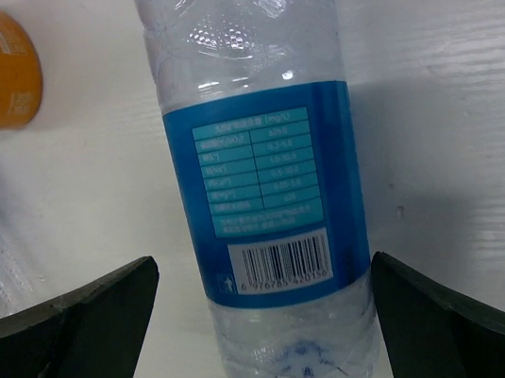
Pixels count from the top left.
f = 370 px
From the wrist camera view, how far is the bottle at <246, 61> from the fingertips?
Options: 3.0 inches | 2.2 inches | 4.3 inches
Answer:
3.0 inches
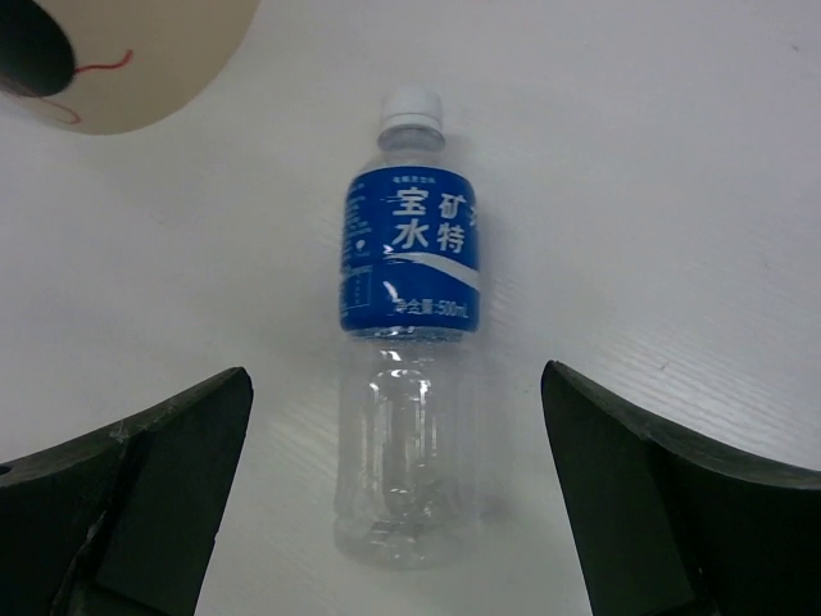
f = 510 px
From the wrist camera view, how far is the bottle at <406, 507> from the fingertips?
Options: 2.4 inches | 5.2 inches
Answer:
5.2 inches
